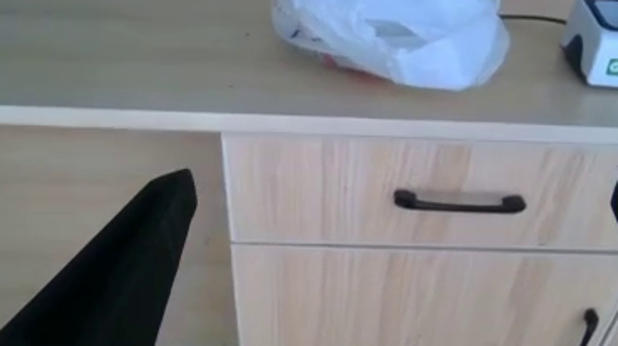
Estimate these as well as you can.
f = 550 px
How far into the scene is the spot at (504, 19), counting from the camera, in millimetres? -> Around 723 millimetres.
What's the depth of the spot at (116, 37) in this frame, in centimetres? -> Around 63.4 centimetres.
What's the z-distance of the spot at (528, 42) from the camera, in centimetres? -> Approximately 65.1 centimetres.
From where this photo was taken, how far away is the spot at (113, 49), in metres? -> Its depth is about 0.607 metres.
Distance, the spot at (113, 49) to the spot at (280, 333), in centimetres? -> 36.3 centimetres
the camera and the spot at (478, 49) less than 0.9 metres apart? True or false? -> True.
